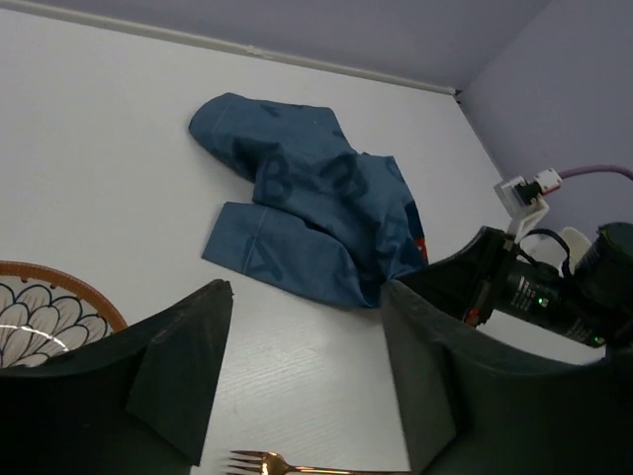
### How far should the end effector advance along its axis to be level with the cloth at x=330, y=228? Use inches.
About 8.9 in.

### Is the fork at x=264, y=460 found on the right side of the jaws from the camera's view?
Nope.

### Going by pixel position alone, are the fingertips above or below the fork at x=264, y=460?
Above.

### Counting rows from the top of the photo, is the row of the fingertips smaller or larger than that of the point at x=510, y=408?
Smaller.

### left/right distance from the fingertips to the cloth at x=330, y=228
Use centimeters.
Right: 2.0 cm.

